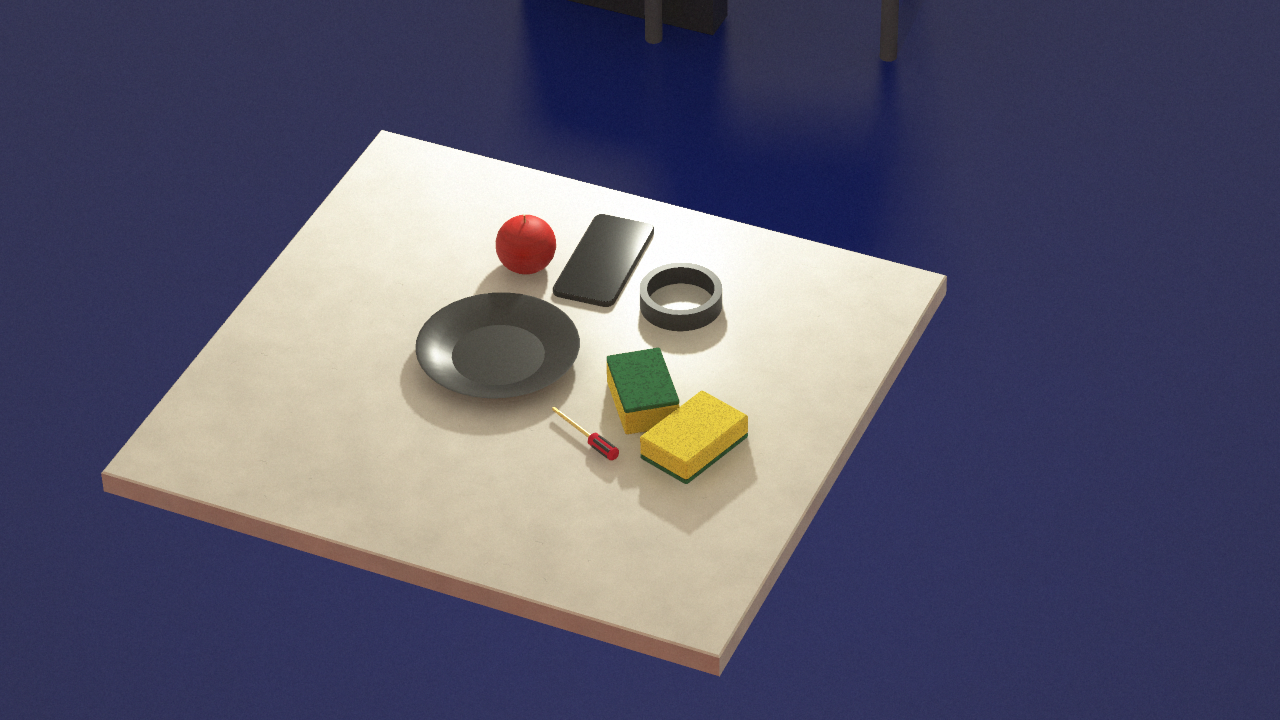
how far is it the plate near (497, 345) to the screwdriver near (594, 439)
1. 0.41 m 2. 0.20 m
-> 2
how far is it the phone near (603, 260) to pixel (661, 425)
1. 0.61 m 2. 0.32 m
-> 2
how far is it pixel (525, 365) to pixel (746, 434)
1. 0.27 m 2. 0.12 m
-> 1
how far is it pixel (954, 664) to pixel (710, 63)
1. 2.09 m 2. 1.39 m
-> 2
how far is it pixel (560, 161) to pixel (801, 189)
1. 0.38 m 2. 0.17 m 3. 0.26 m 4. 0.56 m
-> 1
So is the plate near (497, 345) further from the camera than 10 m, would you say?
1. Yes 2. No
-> 2
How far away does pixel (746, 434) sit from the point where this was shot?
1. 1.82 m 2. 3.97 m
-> 2
